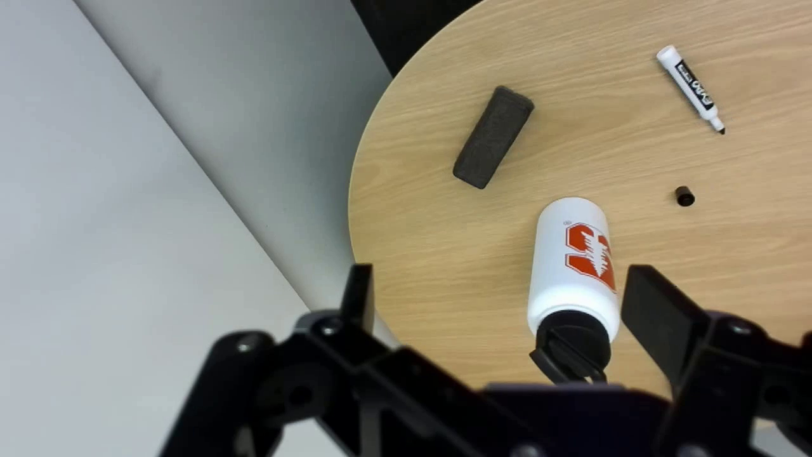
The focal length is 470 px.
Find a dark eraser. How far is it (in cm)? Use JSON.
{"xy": [494, 137], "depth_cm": 57.3}
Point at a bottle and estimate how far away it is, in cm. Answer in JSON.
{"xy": [565, 259], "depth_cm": 49.7}
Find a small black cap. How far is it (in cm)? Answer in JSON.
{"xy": [684, 197], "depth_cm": 55.5}
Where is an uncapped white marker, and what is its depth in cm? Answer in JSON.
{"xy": [691, 88], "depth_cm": 49.8}
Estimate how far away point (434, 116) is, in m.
0.60
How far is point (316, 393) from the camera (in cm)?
11.6
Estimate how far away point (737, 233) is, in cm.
57.7
